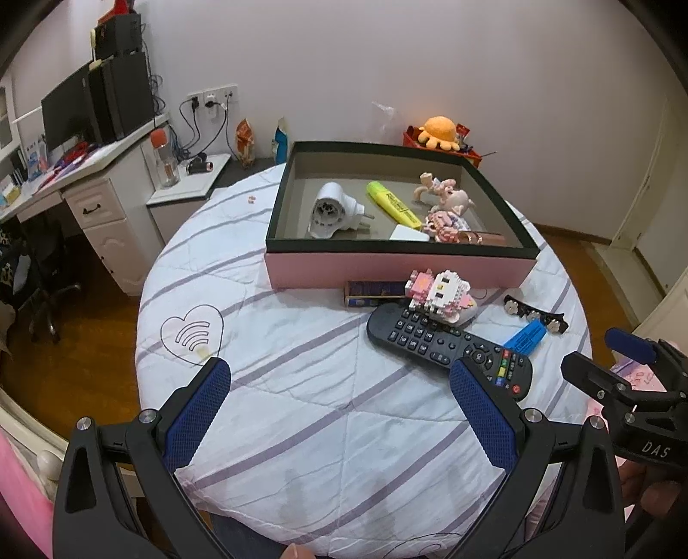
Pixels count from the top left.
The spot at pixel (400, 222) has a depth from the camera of 30.7 centimetres.
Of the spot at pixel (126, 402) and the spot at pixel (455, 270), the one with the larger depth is the spot at pixel (126, 402).
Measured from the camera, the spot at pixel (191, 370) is 18.5 centimetres away.
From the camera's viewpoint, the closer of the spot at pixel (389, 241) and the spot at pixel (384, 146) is the spot at pixel (389, 241).
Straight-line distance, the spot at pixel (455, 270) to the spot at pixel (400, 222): 9.9 centimetres.
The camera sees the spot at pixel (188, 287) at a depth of 23.9 centimetres.
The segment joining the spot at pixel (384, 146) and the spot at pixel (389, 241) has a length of 23.0 centimetres.
